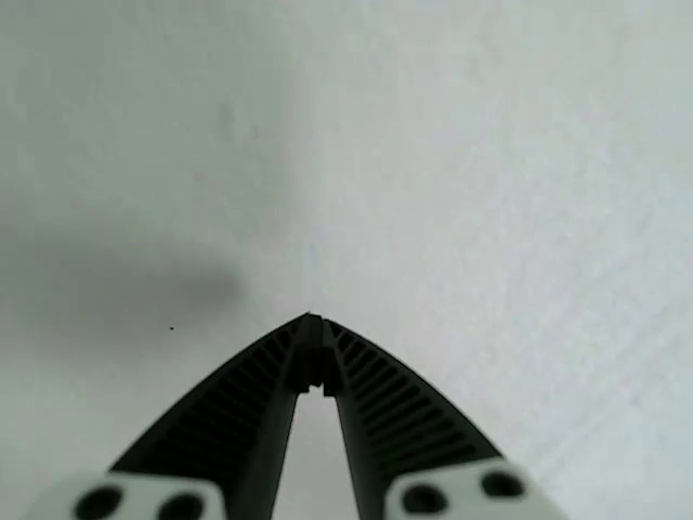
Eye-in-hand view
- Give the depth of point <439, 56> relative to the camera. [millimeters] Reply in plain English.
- It's roughly 119 mm from the lens.
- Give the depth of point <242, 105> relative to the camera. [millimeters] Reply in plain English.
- It's roughly 123 mm from the lens.
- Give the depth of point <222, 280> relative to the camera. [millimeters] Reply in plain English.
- It's roughly 145 mm from the lens.
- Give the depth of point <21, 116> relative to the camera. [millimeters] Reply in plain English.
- It's roughly 123 mm from the lens.
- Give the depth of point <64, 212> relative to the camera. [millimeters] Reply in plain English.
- It's roughly 135 mm from the lens.
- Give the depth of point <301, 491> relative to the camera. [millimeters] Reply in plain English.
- It's roughly 184 mm from the lens.
